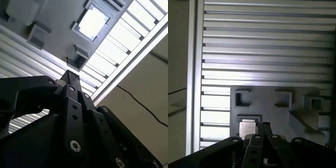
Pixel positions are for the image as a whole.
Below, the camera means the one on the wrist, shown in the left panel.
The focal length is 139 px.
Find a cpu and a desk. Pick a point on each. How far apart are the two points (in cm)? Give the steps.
Cpu: pixel (93, 21), depth: about 27.1 cm
Desk: pixel (122, 35), depth: about 30.7 cm
Difference in the image plane: about 7.3 cm
Depth difference = 30.7 - 27.1 = 3.6 cm
Distance = sqrt(difference in the image plane^2 + depth difference^2) = sqrt(7.3^2 + 3.6^2) = 8.1 cm
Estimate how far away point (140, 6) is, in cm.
27.8
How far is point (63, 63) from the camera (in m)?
0.34
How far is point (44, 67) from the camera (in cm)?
34.5
